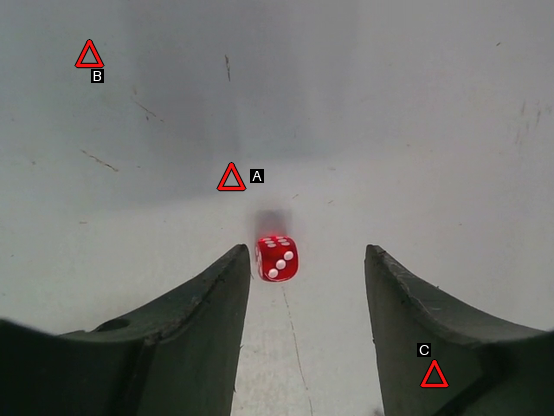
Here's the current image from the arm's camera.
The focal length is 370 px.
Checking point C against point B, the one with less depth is point C.
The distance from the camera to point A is 0.18 meters.
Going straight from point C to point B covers 0.16 meters.
